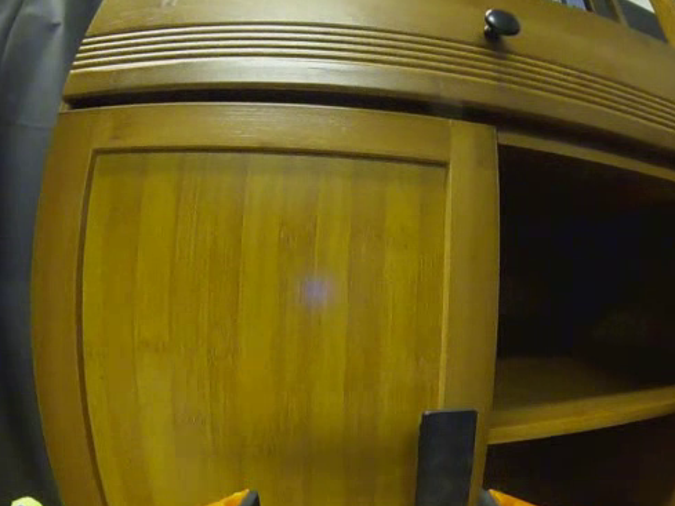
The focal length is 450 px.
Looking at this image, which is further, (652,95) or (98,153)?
(652,95)

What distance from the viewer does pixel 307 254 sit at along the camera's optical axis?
223 mm

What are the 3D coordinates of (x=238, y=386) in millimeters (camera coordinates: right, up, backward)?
(-52, -76, -211)

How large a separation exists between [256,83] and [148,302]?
14.5 centimetres

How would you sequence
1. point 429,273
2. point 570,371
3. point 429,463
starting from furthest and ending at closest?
1. point 570,371
2. point 429,273
3. point 429,463

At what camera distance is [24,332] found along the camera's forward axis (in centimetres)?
53.0

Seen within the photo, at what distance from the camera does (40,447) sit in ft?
1.701

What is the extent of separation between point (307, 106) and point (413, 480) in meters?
0.243

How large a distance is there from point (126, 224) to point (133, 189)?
0.021m

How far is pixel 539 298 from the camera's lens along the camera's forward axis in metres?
0.599

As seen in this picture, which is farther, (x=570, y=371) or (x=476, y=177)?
(x=570, y=371)

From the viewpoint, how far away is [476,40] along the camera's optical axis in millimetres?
250

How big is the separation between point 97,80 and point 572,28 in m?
0.333

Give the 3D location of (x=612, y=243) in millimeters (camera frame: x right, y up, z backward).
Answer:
(341, 22, -476)

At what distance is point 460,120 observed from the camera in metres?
0.250

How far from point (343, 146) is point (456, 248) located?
8.7cm

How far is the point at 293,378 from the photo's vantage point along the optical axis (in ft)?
0.705

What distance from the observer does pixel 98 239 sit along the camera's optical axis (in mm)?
209

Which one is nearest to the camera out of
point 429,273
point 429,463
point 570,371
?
point 429,463

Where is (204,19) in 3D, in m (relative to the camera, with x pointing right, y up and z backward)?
(-0.085, 0.169, -0.234)

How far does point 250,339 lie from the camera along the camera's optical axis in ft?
0.704

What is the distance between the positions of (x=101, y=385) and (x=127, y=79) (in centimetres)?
19.5

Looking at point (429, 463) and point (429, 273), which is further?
point (429, 273)
